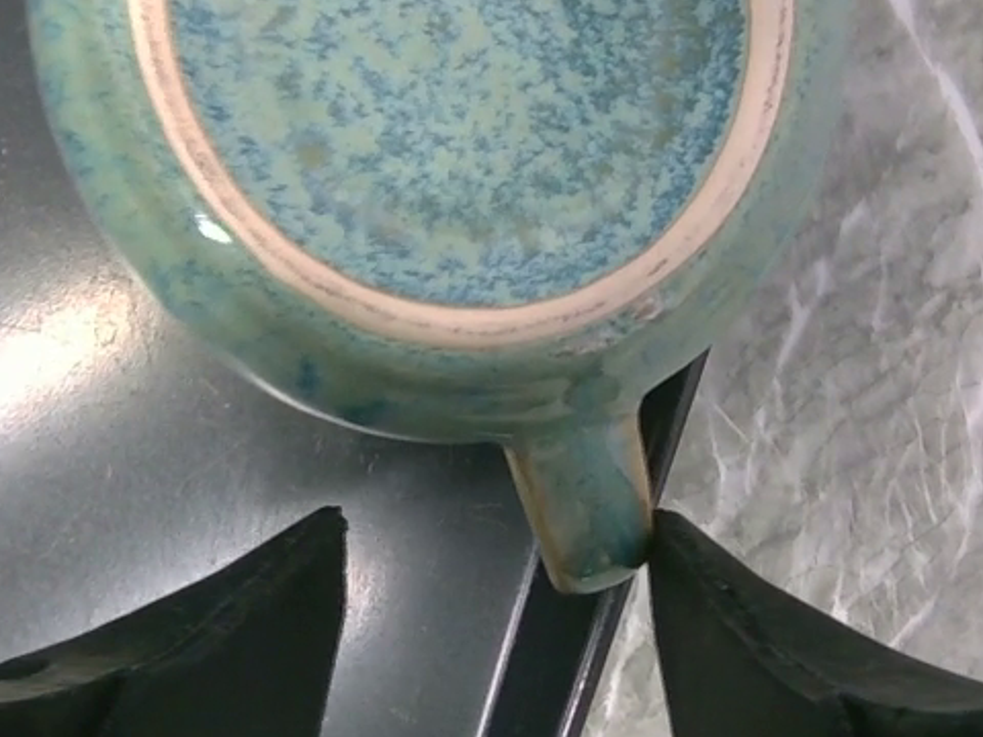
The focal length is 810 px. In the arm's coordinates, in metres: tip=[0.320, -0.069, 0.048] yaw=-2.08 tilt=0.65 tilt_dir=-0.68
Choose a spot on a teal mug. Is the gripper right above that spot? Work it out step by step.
Teal mug: at (459, 127)
Going straight down, the gripper lands at: (481, 471)
Error right in the image: about -0.007 m
Error up in the image: about 0.064 m
Image right, in the arm's axes = (cos(yaw), sin(yaw)) = (cos(-2.08), sin(-2.08)) = (-0.487, -0.873)
Image up, in the arm's axes = (-sin(yaw), cos(yaw)) = (0.873, -0.487)
Move = error right * image right + error up * image up = -0.007 * (-0.487, -0.873) + 0.064 * (0.873, -0.487) = (0.059, -0.025) m
Goal = tip + move = (0.320, -0.069) + (0.059, -0.025) = (0.379, -0.094) m
Distance to move = sqrt(0.059^2 + (-0.025)^2) = 0.064 m
Lined up (within 0.02 m)? 0.064 >= 0.02, so no
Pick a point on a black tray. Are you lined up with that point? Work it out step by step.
Black tray: at (37, 414)
Going straight down, the gripper lands at: (481, 471)
Error right in the image: about -0.094 m
Error up in the image: about 0.016 m
Image right, in the arm's axes = (cos(yaw), sin(yaw)) = (cos(-2.08), sin(-2.08)) = (-0.487, -0.873)
Image up, in the arm's axes = (-sin(yaw), cos(yaw)) = (0.873, -0.487)
Move = error right * image right + error up * image up = -0.094 * (-0.487, -0.873) + 0.016 * (0.873, -0.487) = (0.060, 0.074) m
Goal = tip + move = (0.320, -0.069) + (0.060, 0.074) = (0.380, 0.005) m
Distance to move = sqrt(0.060^2 + 0.074^2) = 0.095 m
Lined up (within 0.02 m)? 0.095 >= 0.02, so no
